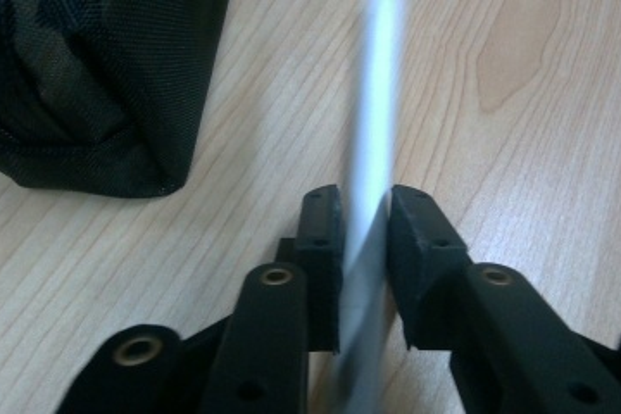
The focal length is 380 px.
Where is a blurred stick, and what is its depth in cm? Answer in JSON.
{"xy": [371, 163], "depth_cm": 10.3}
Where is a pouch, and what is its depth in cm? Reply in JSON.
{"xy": [85, 85], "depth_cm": 7.4}
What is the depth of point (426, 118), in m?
0.131
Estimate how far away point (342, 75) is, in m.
0.137
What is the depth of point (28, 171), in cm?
9.8
